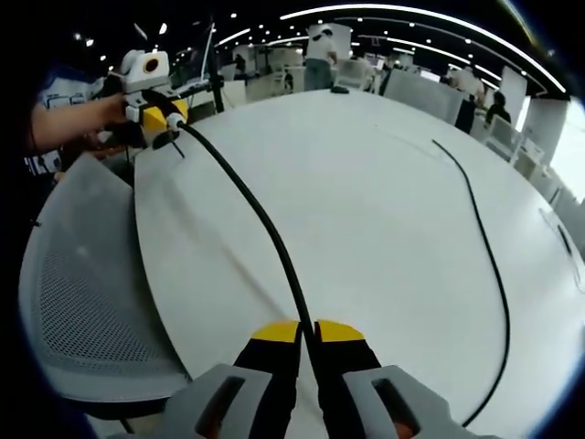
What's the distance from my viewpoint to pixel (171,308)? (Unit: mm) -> 157 mm.
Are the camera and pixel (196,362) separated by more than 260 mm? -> No.
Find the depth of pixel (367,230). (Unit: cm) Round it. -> 22 cm.
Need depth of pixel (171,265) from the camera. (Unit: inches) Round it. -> 8 in.
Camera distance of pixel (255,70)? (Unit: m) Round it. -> 4.16 m.
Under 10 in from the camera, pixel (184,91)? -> No.
